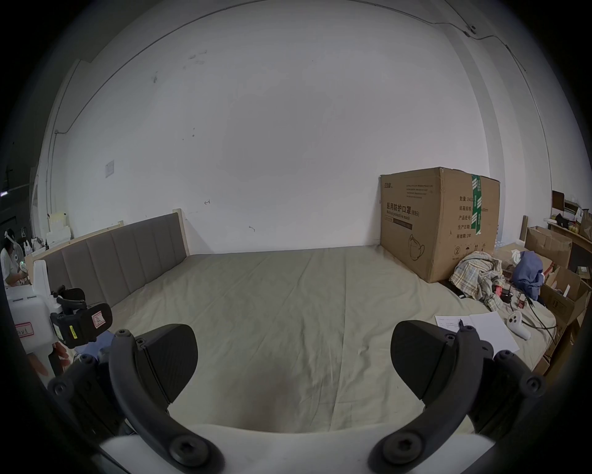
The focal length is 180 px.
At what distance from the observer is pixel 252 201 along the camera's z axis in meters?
1.157

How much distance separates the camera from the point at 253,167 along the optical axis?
1095mm

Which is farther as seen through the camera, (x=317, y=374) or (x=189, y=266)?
(x=189, y=266)

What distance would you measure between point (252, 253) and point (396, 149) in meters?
1.244

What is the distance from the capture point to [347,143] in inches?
40.18

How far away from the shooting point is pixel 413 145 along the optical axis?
96.5 cm

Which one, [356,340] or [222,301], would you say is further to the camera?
[222,301]

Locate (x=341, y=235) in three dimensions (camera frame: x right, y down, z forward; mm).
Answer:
(312, -11, 1185)

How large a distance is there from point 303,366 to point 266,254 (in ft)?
2.753

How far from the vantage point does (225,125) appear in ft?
3.339

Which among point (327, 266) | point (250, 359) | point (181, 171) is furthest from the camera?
point (181, 171)

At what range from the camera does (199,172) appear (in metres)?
1.115

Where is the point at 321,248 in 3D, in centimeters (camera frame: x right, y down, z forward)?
(18.1, 7.8, 122.1)

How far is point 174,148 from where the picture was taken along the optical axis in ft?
3.506

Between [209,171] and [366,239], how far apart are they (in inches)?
48.63

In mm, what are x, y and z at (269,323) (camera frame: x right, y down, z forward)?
(-82, 269, 504)

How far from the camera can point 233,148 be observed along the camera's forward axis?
3.495ft

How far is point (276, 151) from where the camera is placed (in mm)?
1062

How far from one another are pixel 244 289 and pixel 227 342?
0.307 metres

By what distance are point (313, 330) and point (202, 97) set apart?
1644 mm

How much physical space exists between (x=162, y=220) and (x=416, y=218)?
150.0 centimetres

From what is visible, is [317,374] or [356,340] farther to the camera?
[356,340]

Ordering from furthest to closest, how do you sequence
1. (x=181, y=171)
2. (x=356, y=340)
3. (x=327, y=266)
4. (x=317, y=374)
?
1. (x=181, y=171)
2. (x=327, y=266)
3. (x=356, y=340)
4. (x=317, y=374)
